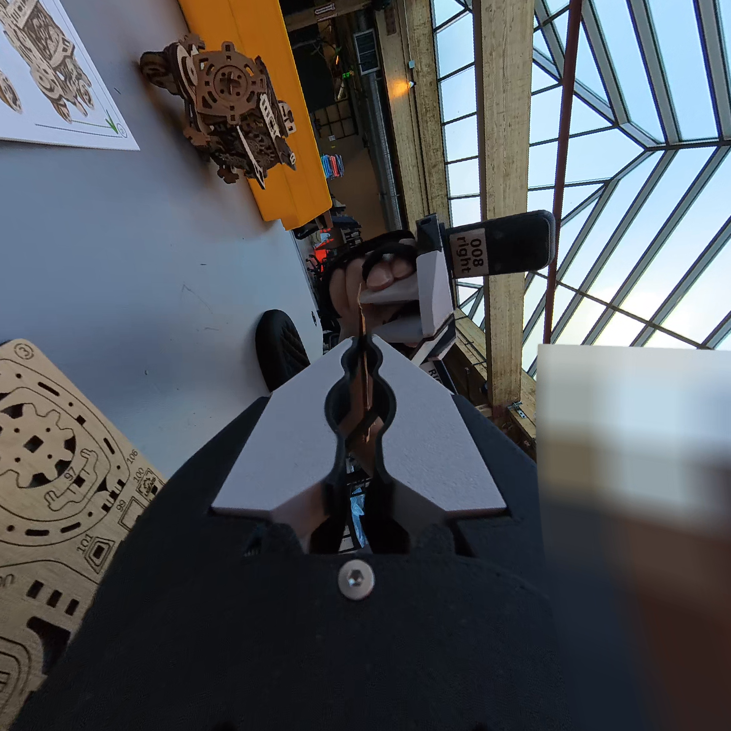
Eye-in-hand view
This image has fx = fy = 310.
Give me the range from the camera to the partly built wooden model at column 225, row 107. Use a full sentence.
The depth at the partly built wooden model at column 225, row 107 is 22 cm.
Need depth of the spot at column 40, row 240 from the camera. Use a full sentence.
From where the picture was taken, the spot at column 40, row 240 is about 11 cm away.
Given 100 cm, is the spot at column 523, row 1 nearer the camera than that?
no
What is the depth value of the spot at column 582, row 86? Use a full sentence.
From the lens, the spot at column 582, row 86 is about 461 cm away.
